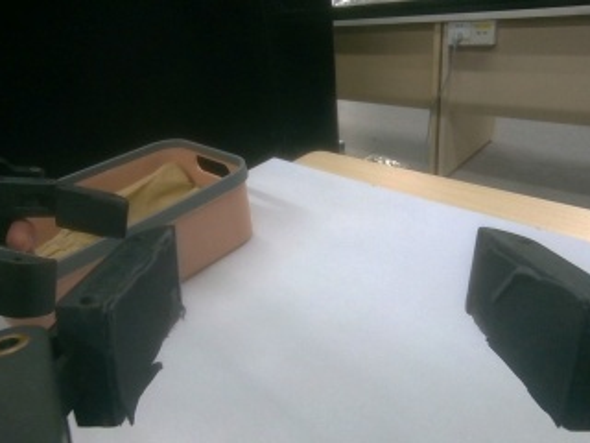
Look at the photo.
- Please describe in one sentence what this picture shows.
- The picture shows two dark gripper jaws above a white-covered table, with a pinkish-orange container with a grey rim holding some tan material on the left and wooden furniture in the background.
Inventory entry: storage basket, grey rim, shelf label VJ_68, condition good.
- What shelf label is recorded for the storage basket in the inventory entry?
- The recorded shelf label is VJ_68.
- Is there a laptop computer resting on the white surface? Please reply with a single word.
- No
- Would you say the tub seen at <211, 222> lies more than 35 in from where the camera is? Write 1 for yes and 0 for no.
- 0
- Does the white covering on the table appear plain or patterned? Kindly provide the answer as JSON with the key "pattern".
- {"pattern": "plain"}
